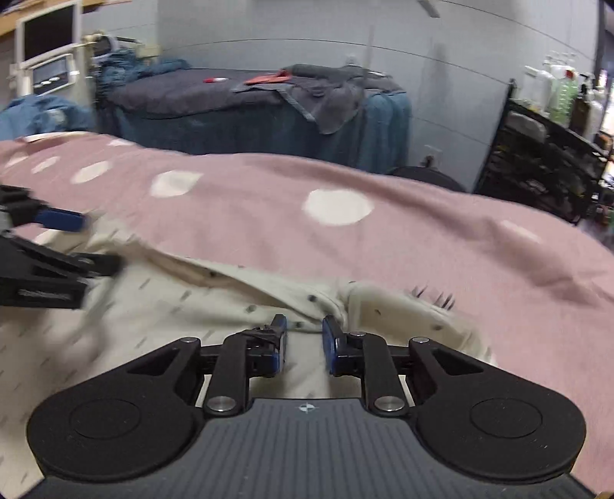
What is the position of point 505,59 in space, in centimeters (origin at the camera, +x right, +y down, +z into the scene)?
(76.4, -74.7, 72.0)

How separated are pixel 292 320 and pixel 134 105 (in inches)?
53.90

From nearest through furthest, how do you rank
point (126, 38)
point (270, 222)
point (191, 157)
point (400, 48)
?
point (270, 222), point (191, 157), point (400, 48), point (126, 38)

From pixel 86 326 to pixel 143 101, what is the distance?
48.36 inches

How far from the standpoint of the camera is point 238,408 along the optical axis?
0.054 metres

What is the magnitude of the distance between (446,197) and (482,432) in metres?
0.257

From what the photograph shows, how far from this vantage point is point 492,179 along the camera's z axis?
2.241 ft

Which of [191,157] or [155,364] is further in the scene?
[191,157]

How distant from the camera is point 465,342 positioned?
0.438 ft

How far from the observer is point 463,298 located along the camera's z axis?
0.178 metres

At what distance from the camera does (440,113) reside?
1023 mm

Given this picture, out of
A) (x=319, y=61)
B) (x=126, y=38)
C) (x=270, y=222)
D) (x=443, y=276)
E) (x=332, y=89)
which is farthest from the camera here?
(x=126, y=38)

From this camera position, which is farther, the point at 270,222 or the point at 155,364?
the point at 270,222

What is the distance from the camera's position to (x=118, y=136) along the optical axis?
1.161 m

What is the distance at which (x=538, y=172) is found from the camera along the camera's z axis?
22.10 inches

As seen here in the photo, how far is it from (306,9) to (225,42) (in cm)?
63.8

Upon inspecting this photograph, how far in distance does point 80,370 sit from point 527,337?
0.289 meters

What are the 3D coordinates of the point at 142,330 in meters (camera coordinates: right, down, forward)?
(-0.100, 0.048, 0.147)

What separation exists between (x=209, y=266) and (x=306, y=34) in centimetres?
146.8

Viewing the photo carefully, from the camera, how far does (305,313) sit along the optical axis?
0.482 ft

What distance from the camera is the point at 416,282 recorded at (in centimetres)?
19.3

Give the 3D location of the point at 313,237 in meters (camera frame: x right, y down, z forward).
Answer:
(0.004, -0.011, 0.237)
